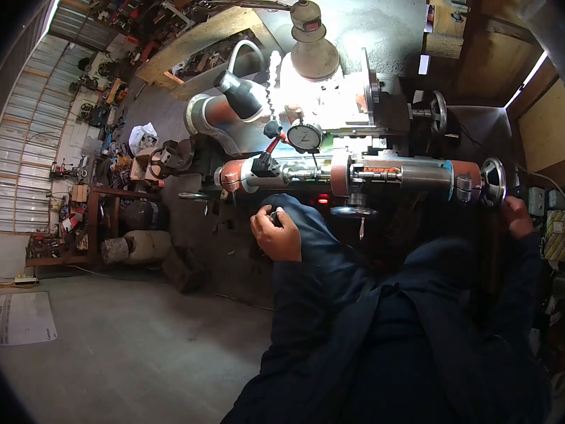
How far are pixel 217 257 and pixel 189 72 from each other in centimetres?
188.4

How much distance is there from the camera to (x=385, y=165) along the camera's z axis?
16.06 inches

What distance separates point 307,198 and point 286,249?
13.74 inches

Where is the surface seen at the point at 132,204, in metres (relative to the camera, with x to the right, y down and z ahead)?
(-1.261, -0.065, 1.511)

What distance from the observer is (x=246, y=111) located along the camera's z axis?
395 mm

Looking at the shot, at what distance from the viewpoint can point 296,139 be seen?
351 millimetres

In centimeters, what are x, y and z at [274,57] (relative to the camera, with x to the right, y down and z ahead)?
(-1.9, -28.5, 32.7)

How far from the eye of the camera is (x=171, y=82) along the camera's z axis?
2.499ft

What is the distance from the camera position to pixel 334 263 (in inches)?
19.05

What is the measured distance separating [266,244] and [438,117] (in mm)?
523

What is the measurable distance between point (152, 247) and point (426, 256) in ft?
5.72

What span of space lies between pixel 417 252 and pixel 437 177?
0.893 ft

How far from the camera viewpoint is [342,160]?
0.38 m

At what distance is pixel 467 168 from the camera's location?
10.89 inches

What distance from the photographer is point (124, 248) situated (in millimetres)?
1295

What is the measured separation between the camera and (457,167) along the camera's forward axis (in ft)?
0.94

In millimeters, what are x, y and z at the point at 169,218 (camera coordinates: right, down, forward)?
(-967, 50, 1672)
